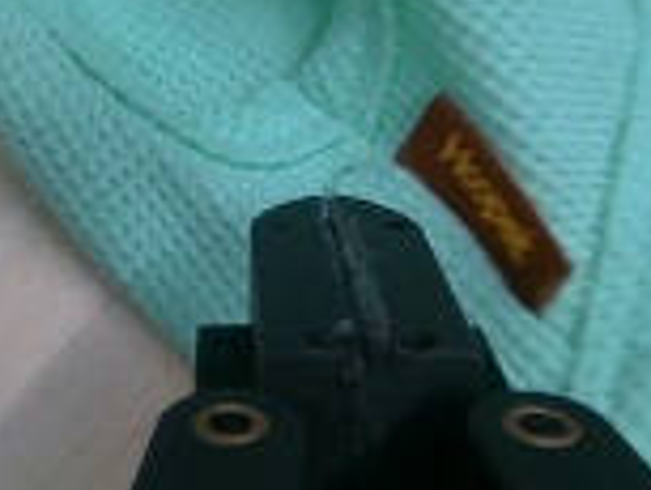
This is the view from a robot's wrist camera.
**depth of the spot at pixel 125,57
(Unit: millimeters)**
Approximately 138 mm

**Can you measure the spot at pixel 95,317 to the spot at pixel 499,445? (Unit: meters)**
Approximately 0.078 m

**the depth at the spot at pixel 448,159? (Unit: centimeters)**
Approximately 13.0 cm

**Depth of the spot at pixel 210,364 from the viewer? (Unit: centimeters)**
Approximately 8.5 cm

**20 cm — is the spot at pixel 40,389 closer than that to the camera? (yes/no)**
Yes

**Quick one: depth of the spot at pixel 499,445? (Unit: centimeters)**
Approximately 6.9 cm

